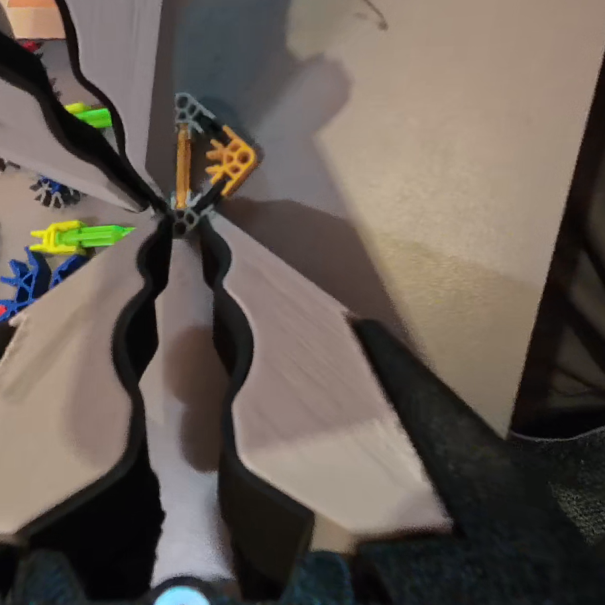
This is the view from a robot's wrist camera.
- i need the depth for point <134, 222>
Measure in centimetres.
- 15.6 cm
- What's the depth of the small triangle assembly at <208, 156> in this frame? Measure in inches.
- 5.9 in
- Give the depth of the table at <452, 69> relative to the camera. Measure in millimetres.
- 139 mm
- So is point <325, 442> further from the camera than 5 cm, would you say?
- Yes
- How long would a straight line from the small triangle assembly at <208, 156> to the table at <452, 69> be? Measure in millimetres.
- 66 mm
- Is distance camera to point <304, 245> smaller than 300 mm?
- Yes
